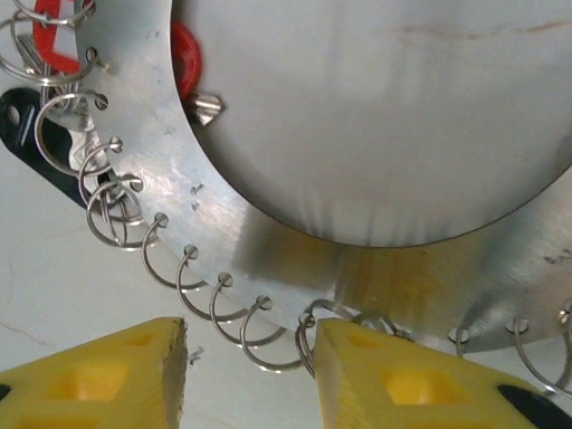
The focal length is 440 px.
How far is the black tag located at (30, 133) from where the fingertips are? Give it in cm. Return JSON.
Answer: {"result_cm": 8.8}
